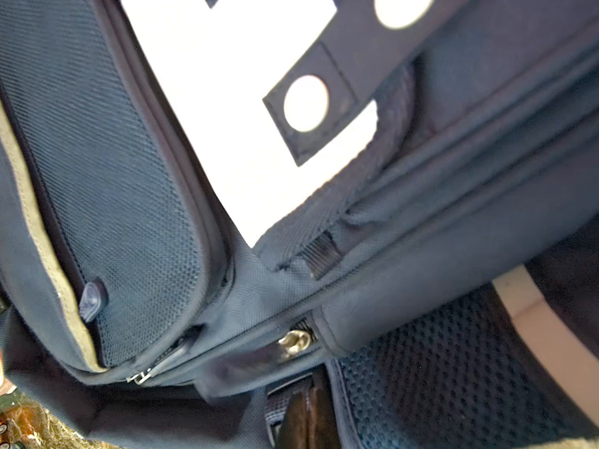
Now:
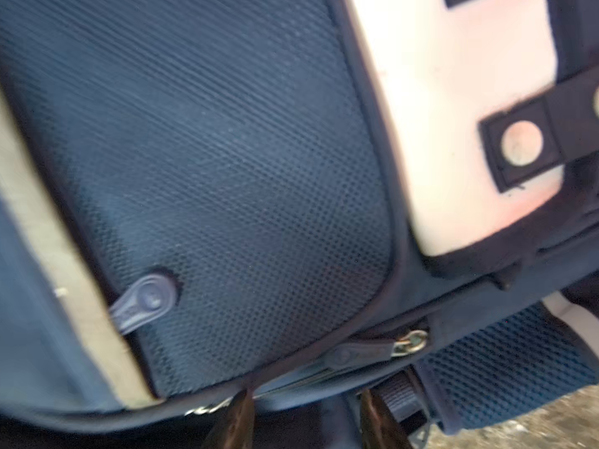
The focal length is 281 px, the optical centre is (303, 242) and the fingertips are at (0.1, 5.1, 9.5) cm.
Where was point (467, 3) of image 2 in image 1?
out of view
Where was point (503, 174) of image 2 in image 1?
[295, 145]
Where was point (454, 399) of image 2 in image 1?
[357, 418]
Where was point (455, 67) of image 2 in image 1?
[227, 55]
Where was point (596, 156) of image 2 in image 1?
[414, 82]
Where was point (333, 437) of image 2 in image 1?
[245, 430]
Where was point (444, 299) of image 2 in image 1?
[317, 296]
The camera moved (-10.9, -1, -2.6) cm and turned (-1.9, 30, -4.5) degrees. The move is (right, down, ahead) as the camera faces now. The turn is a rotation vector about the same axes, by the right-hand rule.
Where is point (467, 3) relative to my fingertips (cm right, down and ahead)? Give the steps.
Match in image 1: out of view, so can't triangulate
Estimated depth ≈ 8.4 cm
Right of the camera ≈ 4.9 cm
Down from the camera ≈ -6.7 cm
From the fingertips = (right, down, depth) − fingertips = (4.9, -6.7, 8.4) − (0.1, 5.1, 9.5) = (4.8, -11.8, -1.1) cm
Between the fingers? no
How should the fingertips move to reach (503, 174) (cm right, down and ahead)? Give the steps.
Match in image 1: (295, 145)
Lens distortion: small
Corrected for the turn = (295, 145) rotated by (1.9, -30, 4.5) degrees = (139, 110)
Disparity in x = 139 − 503 = -364 px
Pixels from centre = 139 − 303 = -164 px
Depth = (focal length × move right − pixels from centre × move ahead) ÷ disparity = (281 × (-10.9) − (-164) × (-2.6)) ÷ (-364) = (-3062.9 − 426.4) ÷ (-364) = -3489.3 ÷ (-364) = 9.6 cm
Right of the camera = (x − centre x) × depth ÷ focal length = (503 − 303) × 9.6 ÷ 281 = 6.8 cm
Down from the camera = (y − centre y) × depth ÷ focal length = (174 − 242) × 9.6 ÷ 281 = -2.3 cm
From the fingertips = (right, down, depth) − fingertips = (6.8, -2.3, 9.6) − (0.1, 5.1, 9.5) = (6.7, -7.4, 0.1) cm
Between the fingers? no
